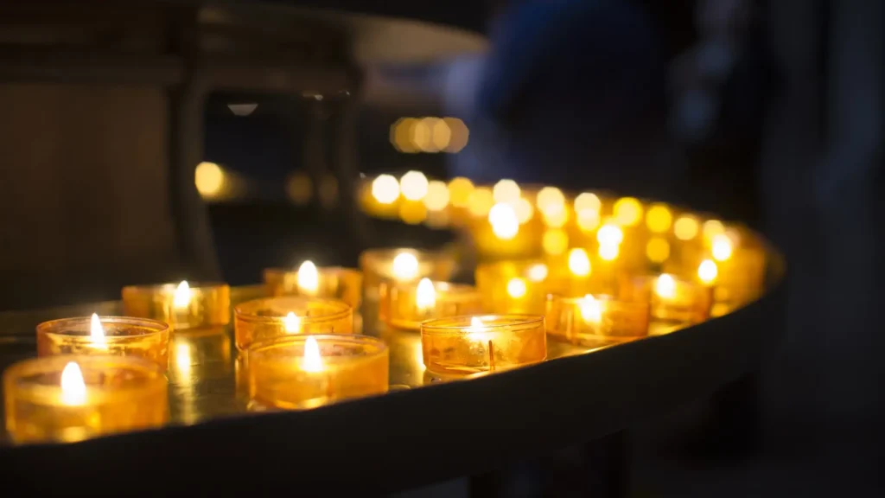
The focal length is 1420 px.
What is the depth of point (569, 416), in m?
0.417
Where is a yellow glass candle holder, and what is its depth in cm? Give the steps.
Position in the image: (316, 370)
Edge pixels: (247, 376), (389, 363)
Size in pixels = √((389 − 247)² + (376 − 363)²) = 143 px
Actual size ≈ 4.0 cm
Depth = focal length × actual size ÷ size in pixels = 1420 × 4.0 ÷ 143 = 39.7 cm
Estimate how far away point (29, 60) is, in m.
0.506
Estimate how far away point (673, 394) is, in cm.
45.6
